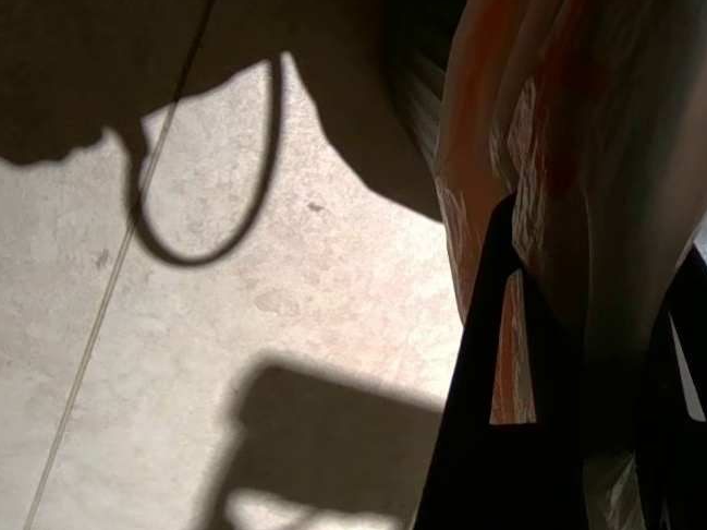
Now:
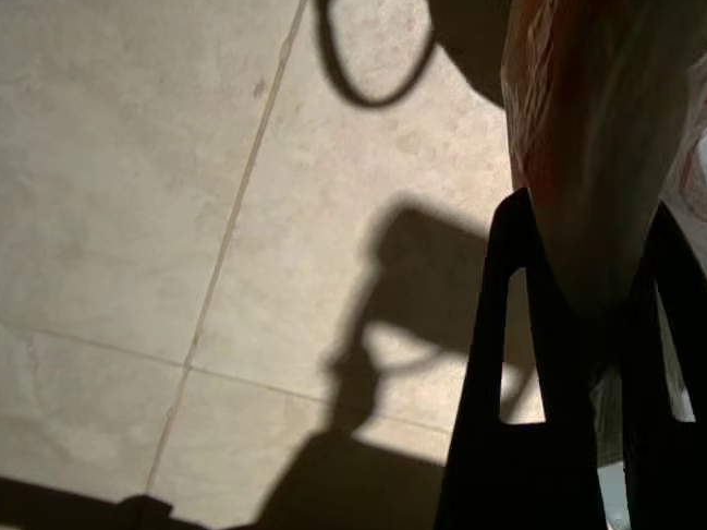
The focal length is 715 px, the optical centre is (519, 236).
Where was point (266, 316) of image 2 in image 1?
[111, 502]
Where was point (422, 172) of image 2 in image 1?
[284, 328]
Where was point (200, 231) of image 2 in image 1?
[31, 417]
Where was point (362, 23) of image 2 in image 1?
[216, 186]
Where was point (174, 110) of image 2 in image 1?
[2, 289]
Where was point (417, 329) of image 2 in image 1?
[286, 493]
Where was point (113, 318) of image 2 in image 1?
out of view
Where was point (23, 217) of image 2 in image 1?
out of view
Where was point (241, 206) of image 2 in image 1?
[81, 384]
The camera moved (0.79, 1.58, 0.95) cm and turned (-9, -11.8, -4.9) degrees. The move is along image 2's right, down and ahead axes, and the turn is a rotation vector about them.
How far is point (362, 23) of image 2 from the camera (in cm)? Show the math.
Match in image 1: (216, 186)
Lens distortion: small
Corrected for the turn = (216, 186) rotated by (9, 11.8, 4.9) degrees = (382, 59)
Parallax in y = 59 - 23 = 36 px
Pixels from centre = 59 - 236 = -177 px
Depth = (focal length * move down - pixels from centre * move ahead) / parallax = (715 * 1.58 - (-177) * 0.95) / 36 = (1129.7 - (-168.15)) / 36 = 1297.85 / 36 = 36.1 cm
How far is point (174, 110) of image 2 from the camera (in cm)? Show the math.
Match in image 1: (2, 289)
Lens distortion: small
Corrected for the turn = (2, 289) rotated by (9, 11.8, 4.9) degrees = (200, 143)
Parallax in y = 143 - 110 = 33 px
Pixels from centre = 143 - 236 = -93 px
Depth = (focal length * move down - pixels from centre * move ahead) / parallax = (715 * 1.58 - (-93) * 0.95) / 33 = (1129.7 - (-88.35)) / 33 = 1218.05 / 33 = 36.9 cm
